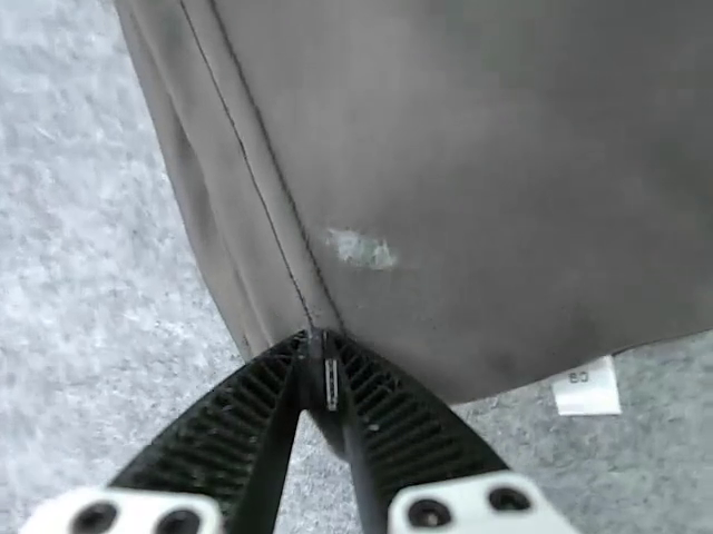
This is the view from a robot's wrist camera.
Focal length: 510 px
the small white label at (584,384) measured width (cm): 2
distance camera to the small white label at (584,384) (cm): 15
